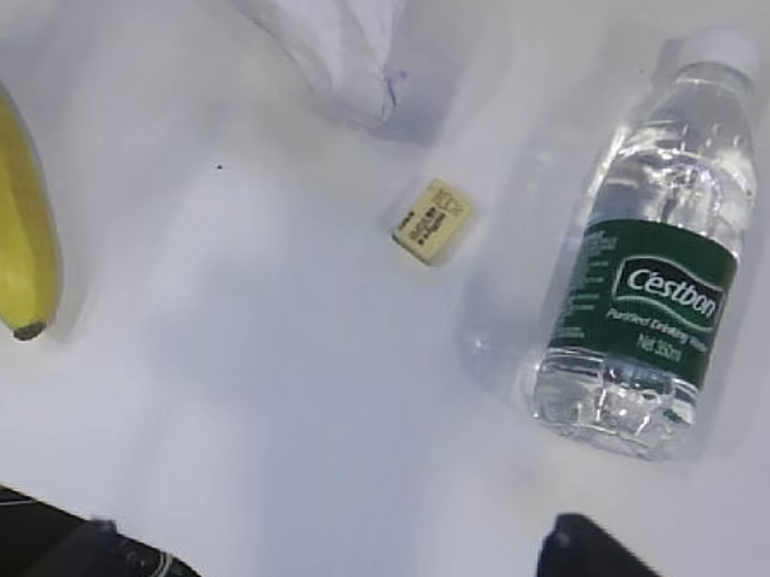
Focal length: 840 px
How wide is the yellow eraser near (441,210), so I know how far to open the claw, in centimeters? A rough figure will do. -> 2 centimeters, roughly.
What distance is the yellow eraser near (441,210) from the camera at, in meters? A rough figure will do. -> It's about 0.37 meters away.
